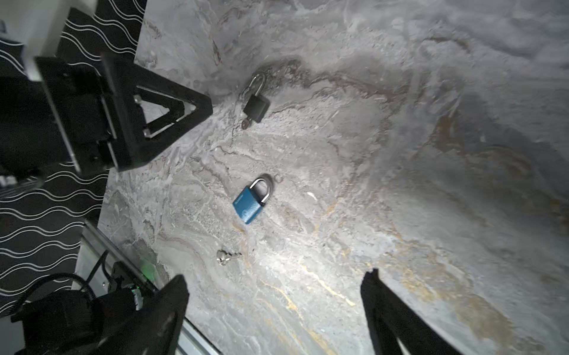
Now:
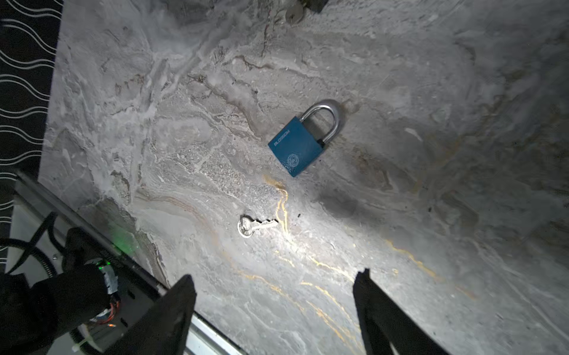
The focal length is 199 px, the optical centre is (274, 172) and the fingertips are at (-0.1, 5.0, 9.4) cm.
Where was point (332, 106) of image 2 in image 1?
[266, 179]
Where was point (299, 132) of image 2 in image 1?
[248, 195]
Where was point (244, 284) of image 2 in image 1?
[222, 301]
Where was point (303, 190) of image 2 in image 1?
[255, 232]
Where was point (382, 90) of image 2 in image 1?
[294, 169]
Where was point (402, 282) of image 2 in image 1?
[313, 296]
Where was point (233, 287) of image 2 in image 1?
[215, 303]
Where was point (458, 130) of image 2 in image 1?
[334, 193]
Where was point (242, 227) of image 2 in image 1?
[220, 258]
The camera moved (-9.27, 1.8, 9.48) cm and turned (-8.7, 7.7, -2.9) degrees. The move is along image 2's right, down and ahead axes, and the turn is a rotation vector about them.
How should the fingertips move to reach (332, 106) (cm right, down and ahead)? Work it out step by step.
Match in image 1: (266, 179)
Lens distortion: small
Without the rotation = (266, 179) rotated by (8.7, -7.7, 2.9) degrees = (239, 147)
Shift in x = 239 - 332 = -93 px
Pixels from centre = 239 - 274 = -35 px
Depth = (focal length × move right - pixels from centre × move ahead) / shift = (199 × (-9.27) - (-35) × 9.48) / (-93) = (-1844.73 - (-331.8)) / (-93) = -1512.93 / (-93) = 16.3 cm
Right of the camera ≈ 4.8 cm
Down from the camera ≈ -5.0 cm
From the fingertips = (right, down, depth) - fingertips = (4.8, -5.0, 16.3) - (-0.1, 5.0, 9.4) = (4.9, -10.0, 6.9) cm
Between the fingers? no
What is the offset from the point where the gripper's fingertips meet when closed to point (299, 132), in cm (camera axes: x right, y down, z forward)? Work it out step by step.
Match in image 1: (248, 195)
Lens distortion: small
Without the rotation = (248, 195) rotated by (8.7, -7.7, 2.9) degrees = (220, 163)
Shift in x = 220 - 299 = -79 px
Pixels from centre = 220 - 274 = -54 px
Depth = (focal length × move right - pixels from centre × move ahead) / shift = (199 × (-9.27) - (-54) × 9.48) / (-79) = (-1844.73 - (-511.92)) / (-79) = -1332.81 / (-79) = 16.9 cm
Right of the camera ≈ 2.1 cm
Down from the camera ≈ -3.2 cm
From the fingertips = (right, down, depth) - fingertips = (2.1, -3.2, 16.9) - (-0.1, 5.0, 9.4) = (2.2, -8.2, 7.5) cm
Between the fingers? no
